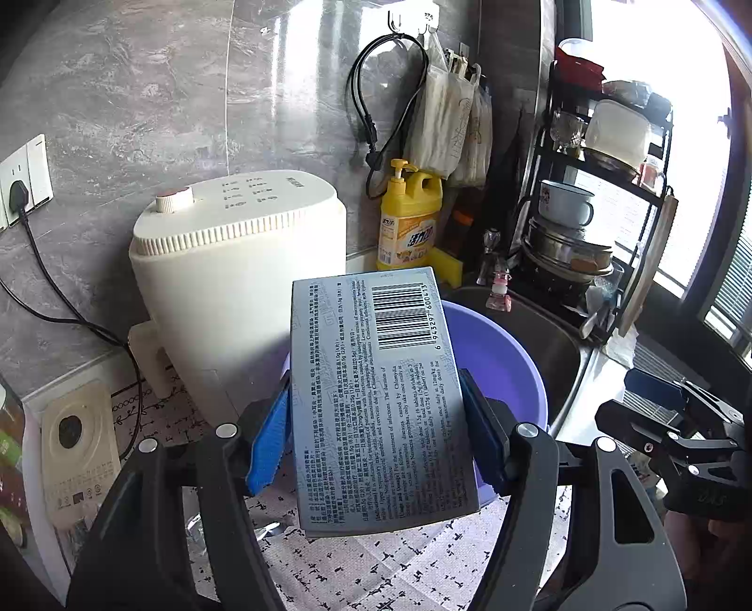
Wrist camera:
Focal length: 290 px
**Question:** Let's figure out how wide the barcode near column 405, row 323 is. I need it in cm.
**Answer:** 2.2 centimetres.

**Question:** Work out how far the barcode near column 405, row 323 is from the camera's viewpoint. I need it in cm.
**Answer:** 11.2 centimetres.

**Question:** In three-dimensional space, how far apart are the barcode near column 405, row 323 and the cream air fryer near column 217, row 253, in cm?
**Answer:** 13.4 centimetres.

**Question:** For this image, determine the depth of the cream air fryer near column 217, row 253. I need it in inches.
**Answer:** 6.6 inches.

